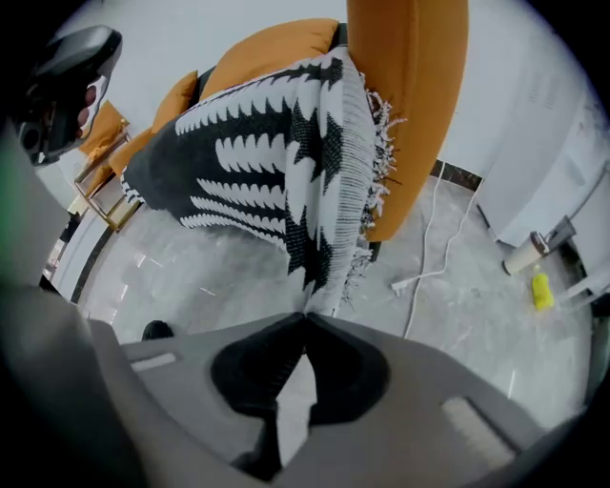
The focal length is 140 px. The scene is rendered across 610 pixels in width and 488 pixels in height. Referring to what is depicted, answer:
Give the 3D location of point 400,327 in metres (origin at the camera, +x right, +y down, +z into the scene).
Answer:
(0.216, 0.197, 0.267)

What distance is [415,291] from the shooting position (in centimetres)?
30.8

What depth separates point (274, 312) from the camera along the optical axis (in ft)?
1.066

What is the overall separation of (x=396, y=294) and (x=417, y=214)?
0.340 m

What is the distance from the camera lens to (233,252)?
0.438 metres

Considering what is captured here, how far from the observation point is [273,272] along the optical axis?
15.25 inches

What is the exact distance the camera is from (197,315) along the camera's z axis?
32.6 cm

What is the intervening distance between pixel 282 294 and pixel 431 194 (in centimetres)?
74.9

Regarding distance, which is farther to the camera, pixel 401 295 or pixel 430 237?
pixel 430 237

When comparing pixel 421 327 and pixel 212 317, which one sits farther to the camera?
pixel 212 317

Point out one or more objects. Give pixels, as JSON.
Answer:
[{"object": "blanket", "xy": [276, 152]}, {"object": "gold-framed side table", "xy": [100, 191]}, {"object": "white cable", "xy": [425, 256]}, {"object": "paper cup", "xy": [522, 255]}]

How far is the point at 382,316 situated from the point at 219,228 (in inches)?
23.84

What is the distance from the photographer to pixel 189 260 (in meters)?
0.436

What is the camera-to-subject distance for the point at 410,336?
0.819ft

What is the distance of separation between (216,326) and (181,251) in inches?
14.19

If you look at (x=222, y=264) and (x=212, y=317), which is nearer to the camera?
(x=212, y=317)

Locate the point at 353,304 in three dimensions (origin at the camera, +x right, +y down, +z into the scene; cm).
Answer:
(10.9, 14.8, 31.4)

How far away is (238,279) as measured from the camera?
1.252 ft
